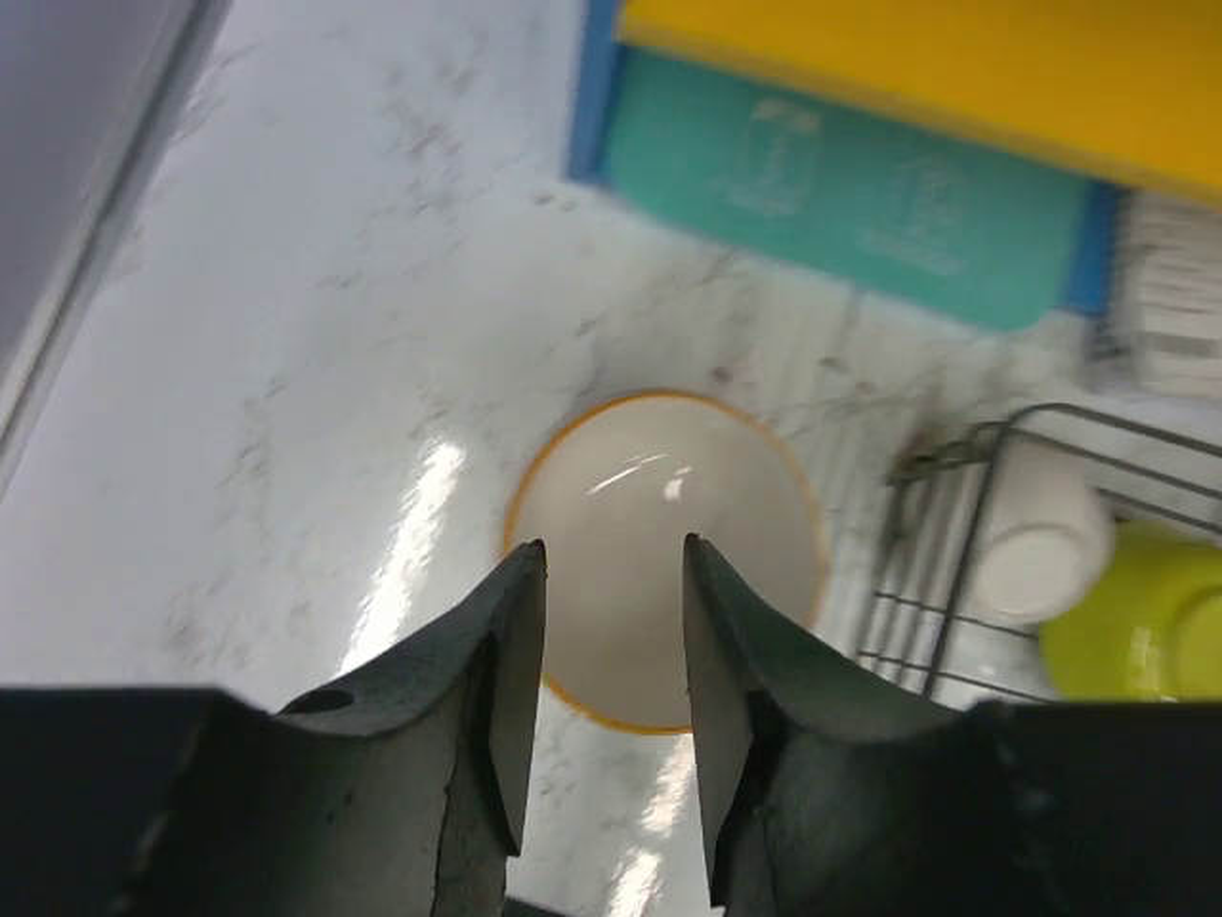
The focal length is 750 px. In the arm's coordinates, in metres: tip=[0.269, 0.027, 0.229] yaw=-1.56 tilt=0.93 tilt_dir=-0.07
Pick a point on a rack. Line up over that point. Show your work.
Rack: at (905, 602)
Where the gripper would land: (570, 519)
Offset right in the picture ≈ 0.171 m
Offset up in the picture ≈ -0.043 m
Picture right, in the arm's axes = (cos(yaw), sin(yaw)) = (cos(-1.56), sin(-1.56)) = (0.011, -1.000)
Picture up, in the arm's axes = (-sin(yaw), cos(yaw)) = (1.000, 0.011)
Move = offset right × picture right + offset up × picture up = 0.171 × (0.011, -1.000) + (-0.043) × (1.000, 0.011) = (-0.041, -0.171) m
Target = tip + move = (0.269, 0.027) + (-0.041, -0.171) = (0.228, -0.144) m
Distance to move = √((-0.041)² + (-0.171)²) = 0.176 m
Already lined up (within 0.02 m)? 0.176 ≥ 0.02, so no
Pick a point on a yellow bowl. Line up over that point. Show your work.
Yellow bowl: at (1142, 639)
Where the gripper would land: (570, 519)
Offset right in the picture ≈ 0.254 m
Offset up in the picture ≈ -0.054 m
Picture right, in the arm's axes = (cos(yaw), sin(yaw)) = (cos(-1.56), sin(-1.56)) = (0.011, -1.000)
Picture up, in the arm's axes = (-sin(yaw), cos(yaw)) = (1.000, 0.011)
Move = offset right × picture right + offset up × picture up = 0.254 × (0.011, -1.000) + (-0.054) × (1.000, 0.011) = (-0.051, -0.255) m
Target = tip + move = (0.269, 0.027) + (-0.051, -0.255) = (0.218, -0.228) m
Distance to move = √((-0.051)² + (-0.255)²) = 0.260 m
Already lined up (within 0.02 m)? 0.260 ≥ 0.02, so no
